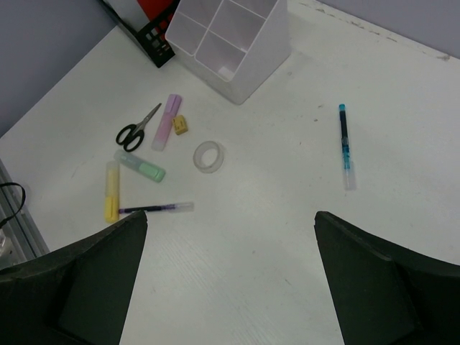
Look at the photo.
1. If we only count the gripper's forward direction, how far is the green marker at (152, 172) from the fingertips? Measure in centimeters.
25.2 centimeters along the approach axis.
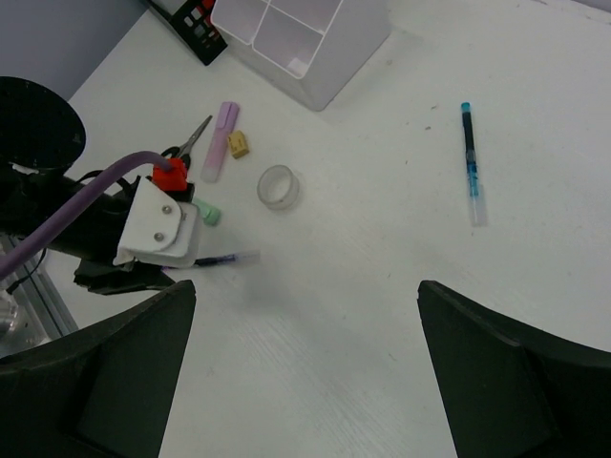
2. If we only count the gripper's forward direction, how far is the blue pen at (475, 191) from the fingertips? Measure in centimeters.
20.4 centimeters along the approach axis.
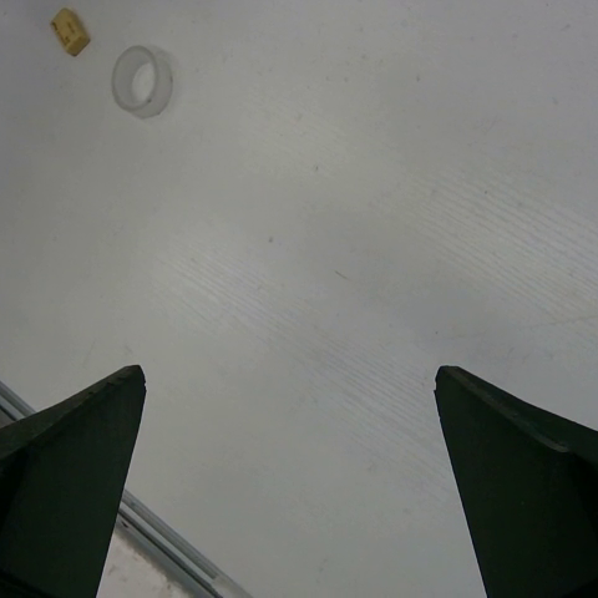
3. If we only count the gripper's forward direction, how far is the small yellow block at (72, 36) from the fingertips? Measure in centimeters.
37.6 centimeters along the approach axis.
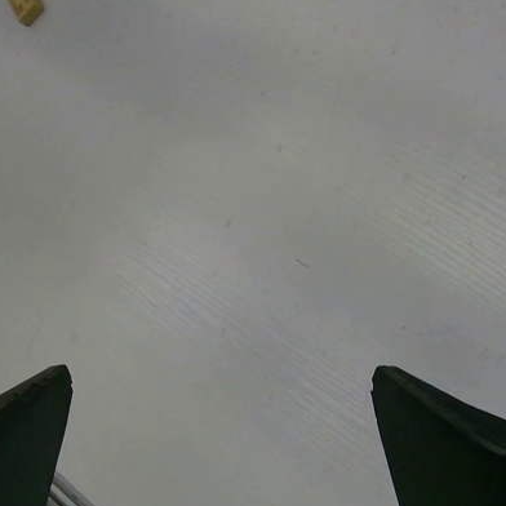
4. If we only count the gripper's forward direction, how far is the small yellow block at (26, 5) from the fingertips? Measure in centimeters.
38.2 centimeters along the approach axis.
